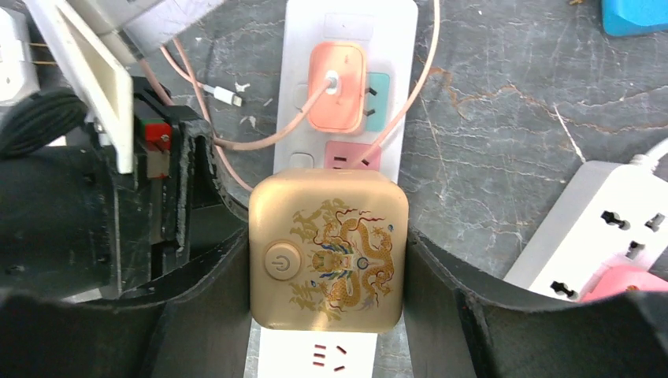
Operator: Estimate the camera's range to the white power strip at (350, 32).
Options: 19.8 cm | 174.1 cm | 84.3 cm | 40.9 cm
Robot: 19.8 cm
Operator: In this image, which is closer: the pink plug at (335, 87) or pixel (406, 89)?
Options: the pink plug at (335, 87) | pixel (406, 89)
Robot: the pink plug at (335, 87)
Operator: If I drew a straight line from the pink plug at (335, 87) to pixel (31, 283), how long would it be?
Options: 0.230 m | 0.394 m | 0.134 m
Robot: 0.134 m
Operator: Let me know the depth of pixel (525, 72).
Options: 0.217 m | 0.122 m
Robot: 0.217 m
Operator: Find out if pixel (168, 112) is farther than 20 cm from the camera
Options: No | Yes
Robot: No
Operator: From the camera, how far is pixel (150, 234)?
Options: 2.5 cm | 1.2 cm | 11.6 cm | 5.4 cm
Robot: 11.6 cm
